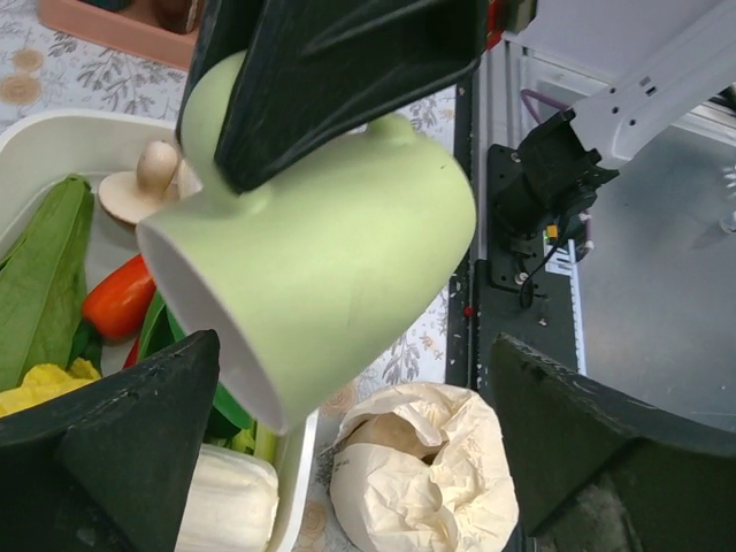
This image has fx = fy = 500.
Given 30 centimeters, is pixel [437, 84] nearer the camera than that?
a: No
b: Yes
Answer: b: Yes
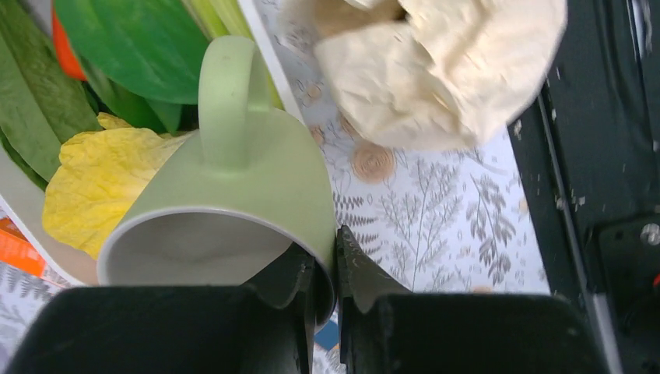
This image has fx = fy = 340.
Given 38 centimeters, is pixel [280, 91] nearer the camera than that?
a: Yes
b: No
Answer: a: Yes
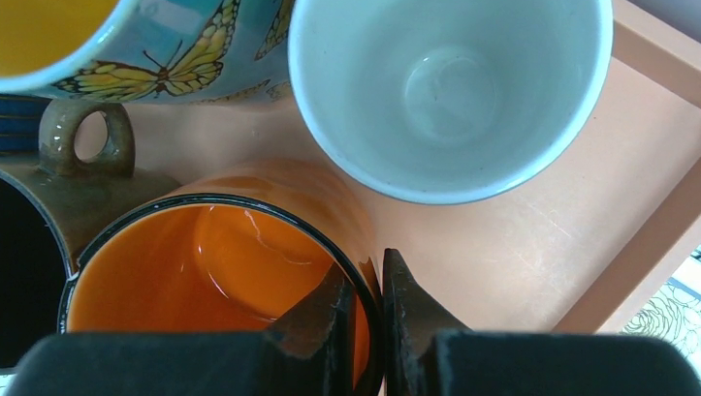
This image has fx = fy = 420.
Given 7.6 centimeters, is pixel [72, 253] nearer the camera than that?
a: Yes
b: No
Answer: b: No
